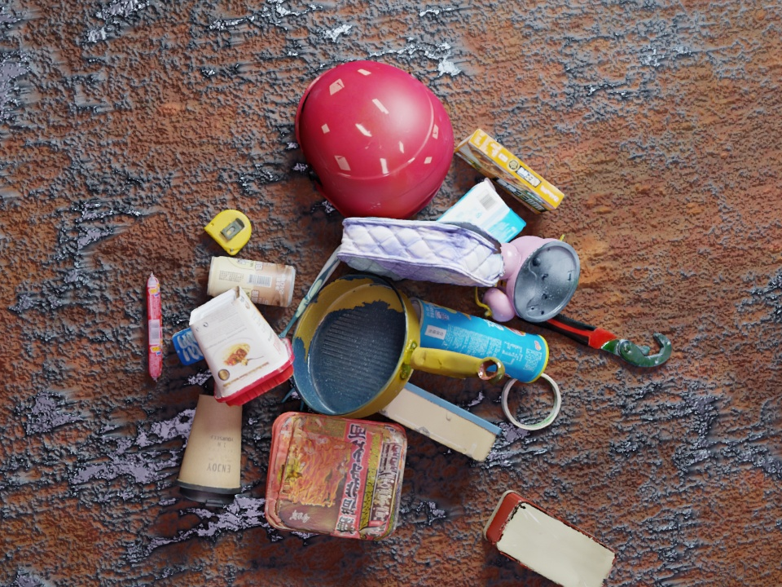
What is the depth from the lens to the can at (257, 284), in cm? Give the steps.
Edges: (209, 274), (294, 287)
Actual span across the line of sight ≈ 11.9 cm
Apparent span = √((294 - 209)² + (287 - 274)²) = 86 px
Focal length ≈ 750 px
Distance = focal length · actual span / apparent span = 750 · 11.9 / 86 = 103.8 cm
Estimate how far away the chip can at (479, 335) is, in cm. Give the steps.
Edges: (420, 324), (547, 363)
Actual span across the line of sight ≈ 18.2 cm
Apparent span = √((547 - 420)² + (363 - 324)²) = 133 px
Distance = focal length · actual span / apparent span = 750 · 18.2 / 133 = 102.6 cm
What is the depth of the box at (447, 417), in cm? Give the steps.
Edges: (394, 398), (492, 447)
Actual span across the line of sight ≈ 15.3 cm
Apparent span = √((492 - 394)² + (447 - 398)²) = 110 px
Distance = focal length · actual span / apparent span = 750 · 15.3 / 110 = 104.3 cm
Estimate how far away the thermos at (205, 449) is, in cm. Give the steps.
Edges: (235, 406), (209, 506)
Actual span across the line of sight ≈ 14.1 cm
Apparent span = √((235 - 209)² + (506 - 406)²) = 103 px
Distance = focal length · actual span / apparent span = 750 · 14.1 / 103 = 102.7 cm
